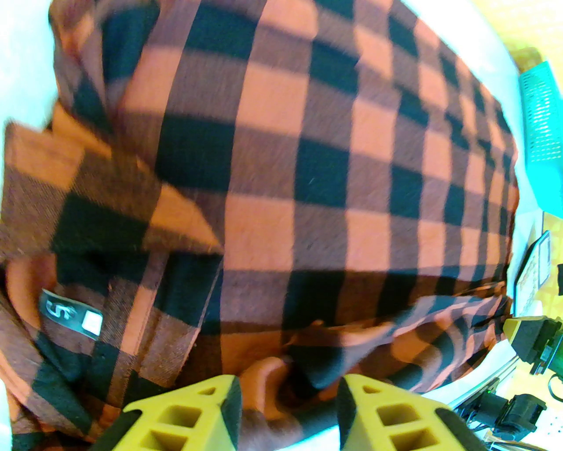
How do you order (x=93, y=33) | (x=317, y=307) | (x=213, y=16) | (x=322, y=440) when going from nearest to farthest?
(x=93, y=33) → (x=213, y=16) → (x=317, y=307) → (x=322, y=440)

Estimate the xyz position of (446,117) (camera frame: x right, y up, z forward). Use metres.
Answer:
(0.163, 0.113, 0.237)

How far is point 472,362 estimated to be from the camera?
0.297 metres

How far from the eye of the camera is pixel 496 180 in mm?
297

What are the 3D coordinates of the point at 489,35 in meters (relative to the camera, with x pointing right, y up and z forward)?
(0.386, 0.368, 0.324)

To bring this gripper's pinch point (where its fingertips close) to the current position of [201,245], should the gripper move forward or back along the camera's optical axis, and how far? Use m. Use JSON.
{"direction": "forward", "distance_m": 0.034}

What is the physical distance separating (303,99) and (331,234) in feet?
0.282

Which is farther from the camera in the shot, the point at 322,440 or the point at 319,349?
the point at 322,440

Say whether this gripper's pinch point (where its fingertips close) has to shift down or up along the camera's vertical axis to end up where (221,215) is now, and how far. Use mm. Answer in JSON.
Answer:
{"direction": "up", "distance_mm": 55}

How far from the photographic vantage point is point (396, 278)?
0.216 m

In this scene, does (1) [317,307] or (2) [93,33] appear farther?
(1) [317,307]

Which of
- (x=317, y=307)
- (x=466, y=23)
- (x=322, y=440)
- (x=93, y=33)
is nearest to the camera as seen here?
(x=93, y=33)

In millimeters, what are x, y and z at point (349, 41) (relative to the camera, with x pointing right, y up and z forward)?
(51, 142, 178)

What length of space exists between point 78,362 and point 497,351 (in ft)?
1.940

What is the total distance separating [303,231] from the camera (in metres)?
0.173

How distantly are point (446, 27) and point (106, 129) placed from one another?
381 mm

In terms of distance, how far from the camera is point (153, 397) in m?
0.066

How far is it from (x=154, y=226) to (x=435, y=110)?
0.252 m

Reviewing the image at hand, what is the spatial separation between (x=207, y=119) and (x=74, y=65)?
0.078m

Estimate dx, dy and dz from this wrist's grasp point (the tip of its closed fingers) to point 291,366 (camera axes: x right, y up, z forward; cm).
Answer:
(1.1, -2.6, 5.6)

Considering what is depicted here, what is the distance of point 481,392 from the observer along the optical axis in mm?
373

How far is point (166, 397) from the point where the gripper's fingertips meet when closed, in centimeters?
3.7

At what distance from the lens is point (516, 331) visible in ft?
0.868

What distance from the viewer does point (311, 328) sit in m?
0.177

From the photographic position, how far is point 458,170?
248mm

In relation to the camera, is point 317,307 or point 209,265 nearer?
point 209,265

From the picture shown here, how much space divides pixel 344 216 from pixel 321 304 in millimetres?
58
